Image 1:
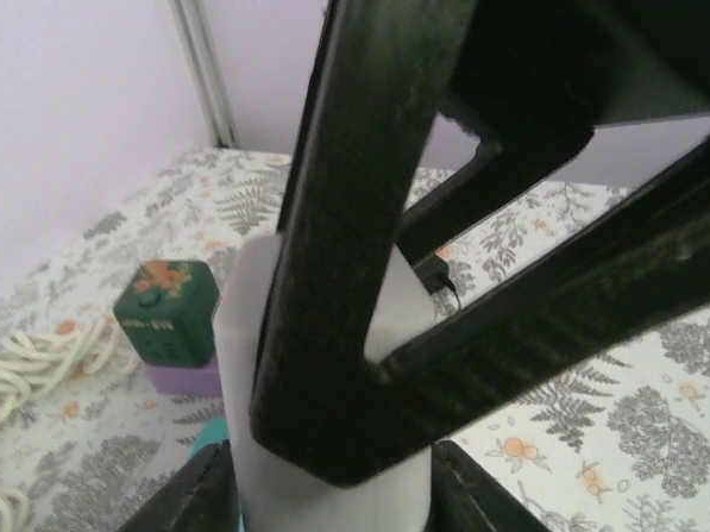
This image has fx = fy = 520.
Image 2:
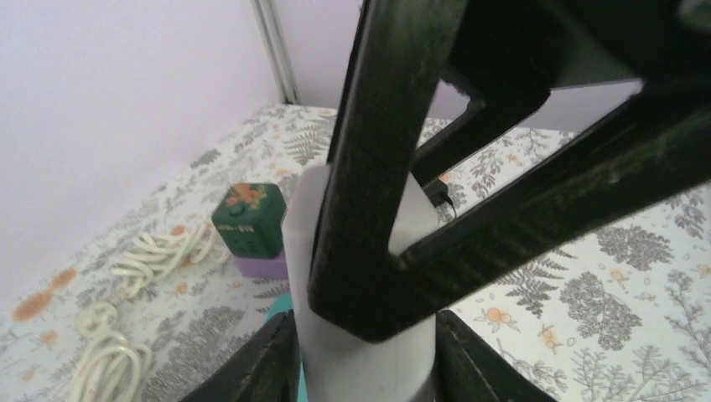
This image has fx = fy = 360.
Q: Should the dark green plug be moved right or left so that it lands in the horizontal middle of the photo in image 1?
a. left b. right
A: b. right
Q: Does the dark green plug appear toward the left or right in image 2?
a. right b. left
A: b. left
